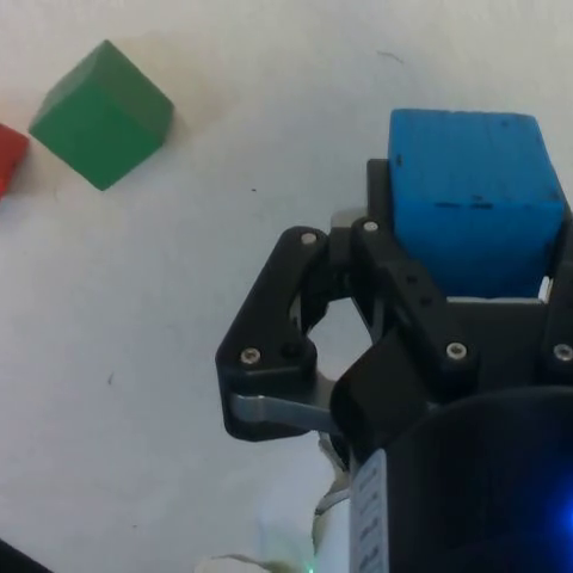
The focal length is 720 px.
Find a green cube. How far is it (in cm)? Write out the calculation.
Location: (103, 119)
Endpoints: (63, 159), (146, 77)
Span in pixels = √((146 - 63)² + (159 - 77)²) = 117 px
True span ≈ 6.7 cm
Distance from the camera = focal length × true span / span in pixels = 720 × 6.7 / 117 = 41.2 cm
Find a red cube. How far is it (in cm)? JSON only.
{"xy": [7, 146], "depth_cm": 42.3}
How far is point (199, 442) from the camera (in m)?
0.642
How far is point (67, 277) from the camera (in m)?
0.511
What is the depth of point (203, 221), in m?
0.489
